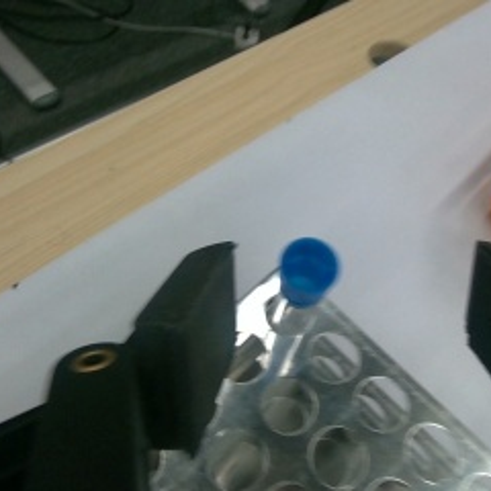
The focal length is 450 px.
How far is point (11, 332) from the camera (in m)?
0.221
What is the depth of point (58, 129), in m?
1.131
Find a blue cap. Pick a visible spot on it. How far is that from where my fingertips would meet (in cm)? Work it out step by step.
Where the fingertips would meet: pixel (350, 275), depth: about 11.4 cm
Blue cap: pixel (307, 260), depth: about 12.2 cm
Forward = object depth - fingertip depth = 12.2 - 11.4 = 0.8 cm
Right of the fingertips: about -1.1 cm
Down from the fingertips: about -0.3 cm
Straight-line distance = sqrt(forward^2 + right^2 + down^2) = sqrt(0.8^2 + (-1.1)^2 + (-0.3)^2) = 1.4 cm
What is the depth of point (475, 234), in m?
0.291
